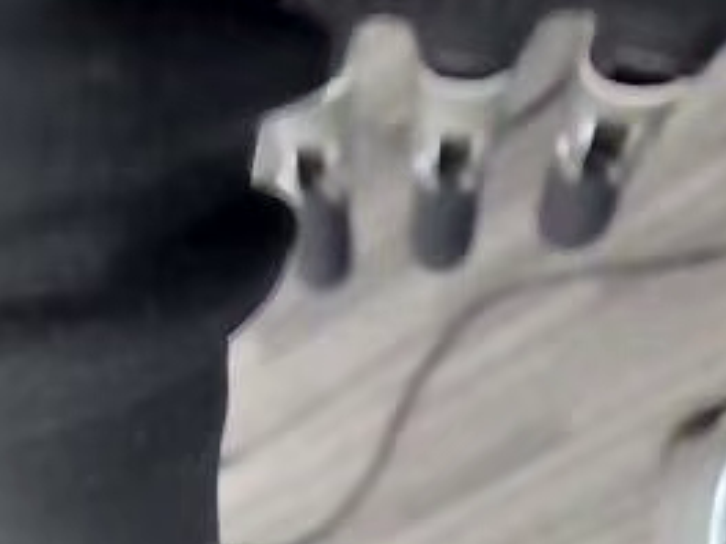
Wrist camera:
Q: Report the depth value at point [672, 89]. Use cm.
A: 10.3 cm
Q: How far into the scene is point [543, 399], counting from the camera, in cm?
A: 57.6 cm
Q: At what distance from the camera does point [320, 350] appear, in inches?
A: 25.7 in
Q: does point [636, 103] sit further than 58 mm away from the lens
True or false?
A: true
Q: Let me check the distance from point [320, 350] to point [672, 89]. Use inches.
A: 22.1 in
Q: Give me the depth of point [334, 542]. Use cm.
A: 64.6 cm
